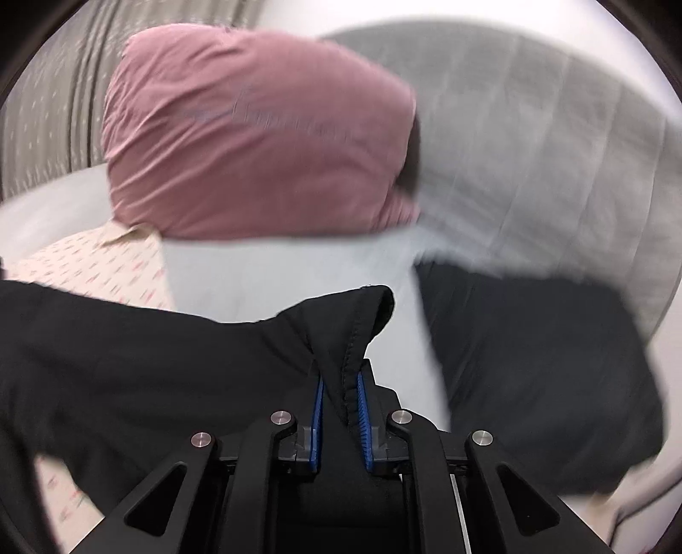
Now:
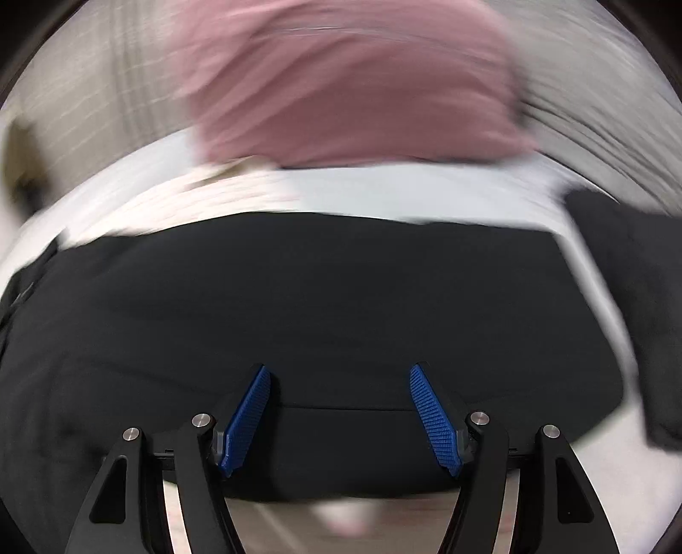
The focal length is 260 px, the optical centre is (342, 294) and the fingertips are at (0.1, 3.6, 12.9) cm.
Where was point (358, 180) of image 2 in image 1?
[223, 258]
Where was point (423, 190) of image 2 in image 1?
[280, 268]
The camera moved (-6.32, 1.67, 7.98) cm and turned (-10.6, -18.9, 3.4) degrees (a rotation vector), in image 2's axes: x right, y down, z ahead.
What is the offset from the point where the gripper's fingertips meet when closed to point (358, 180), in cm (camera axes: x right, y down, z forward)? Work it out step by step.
Match in image 1: (223, 258)
Lens distortion: too large to triangulate
Depth ≈ 28.2 cm
Right of the camera ≈ 1.8 cm
Down from the camera ≈ -13.3 cm
From the fingertips = (right, down, depth) − fingertips = (1.8, -13.3, 28.2) − (0.1, 3.6, 12.9) = (1.7, -16.9, 15.3) cm
Between the fingers? no
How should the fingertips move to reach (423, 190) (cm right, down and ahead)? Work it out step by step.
Match in image 1: (280, 268)
Lens distortion: too large to triangulate
Depth ≈ 26.1 cm
Right of the camera ≈ 9.0 cm
Down from the camera ≈ -11.5 cm
From the fingertips = (right, down, depth) − fingertips = (9.0, -11.5, 26.1) − (0.1, 3.6, 12.9) = (8.9, -15.1, 13.2) cm
Between the fingers? no
